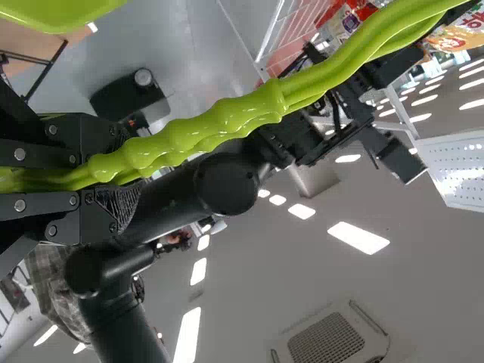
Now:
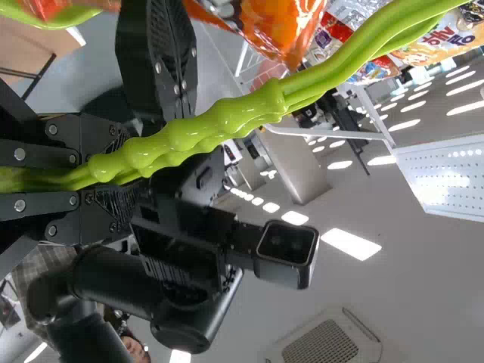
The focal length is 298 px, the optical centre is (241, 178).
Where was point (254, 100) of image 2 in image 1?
moved
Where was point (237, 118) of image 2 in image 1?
moved
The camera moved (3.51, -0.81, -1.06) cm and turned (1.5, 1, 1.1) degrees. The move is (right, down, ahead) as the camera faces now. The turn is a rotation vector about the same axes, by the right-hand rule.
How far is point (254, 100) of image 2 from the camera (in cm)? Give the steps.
In image 1: it moved, so can't triangulate
Estimated depth ≈ 10.7 cm
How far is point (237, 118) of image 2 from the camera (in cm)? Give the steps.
In image 1: it moved, so can't triangulate
Estimated depth ≈ 10.7 cm
